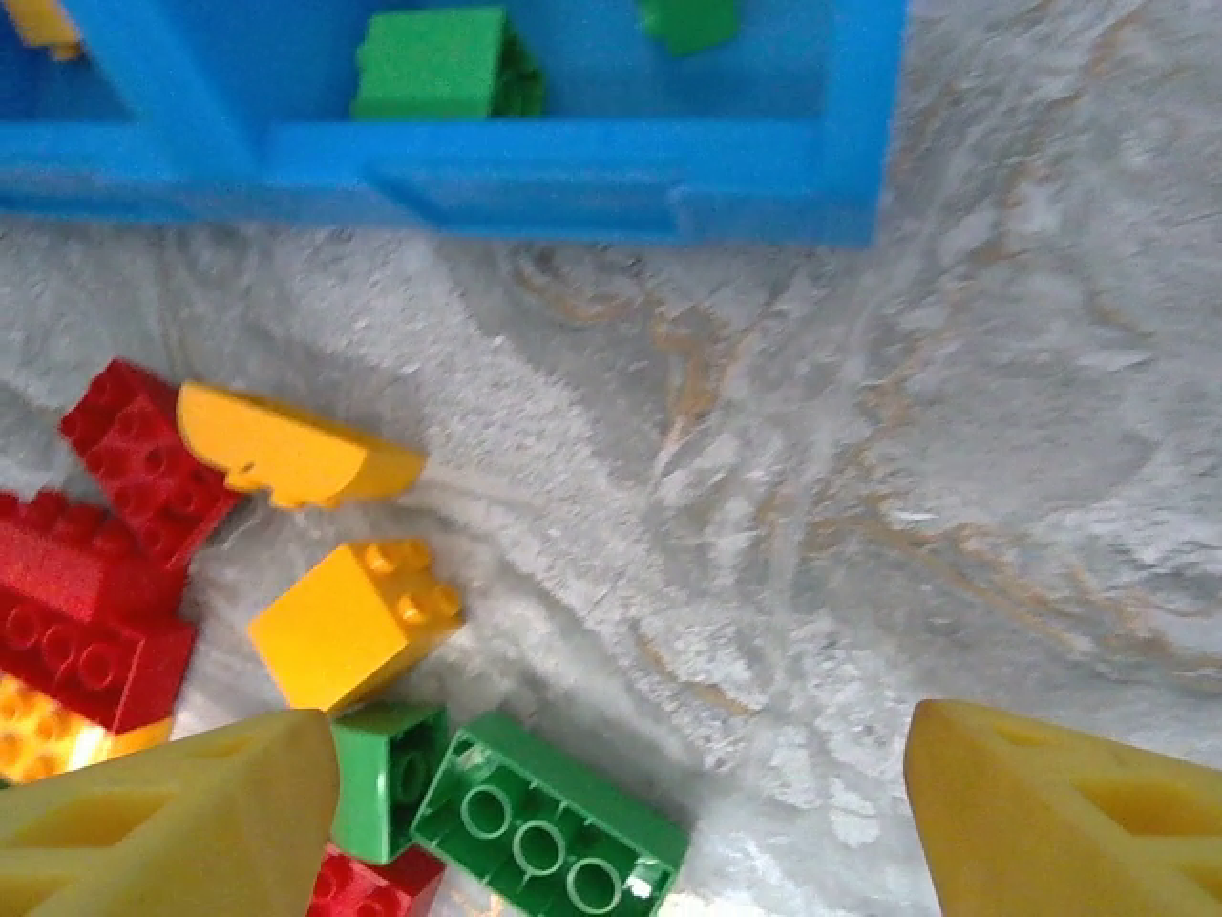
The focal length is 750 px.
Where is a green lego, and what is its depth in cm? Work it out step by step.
Position in the image: (434, 65)
Opposite edges: (358, 63), (533, 63)
Apparent size = 533 - 358 = 175 px
Real size ~ 4.6 cm
Distance from the camera = focal length * real size / apparent size = 750 * 4.6 / 175 = 19.7 cm
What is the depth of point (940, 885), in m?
0.086
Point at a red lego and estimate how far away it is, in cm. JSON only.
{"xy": [172, 497], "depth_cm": 21.9}
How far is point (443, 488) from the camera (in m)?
0.219
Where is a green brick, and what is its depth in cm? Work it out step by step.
Position in the image: (388, 744)
Opposite edges: (390, 703), (390, 860)
Apparent size = 860 - 703 = 157 px
Real size ~ 4.0 cm
Distance from the camera = focal length * real size / apparent size = 750 * 4.0 / 157 = 19.1 cm
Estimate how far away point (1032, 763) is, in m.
0.072
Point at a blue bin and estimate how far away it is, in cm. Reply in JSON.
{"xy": [201, 109], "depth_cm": 16.3}
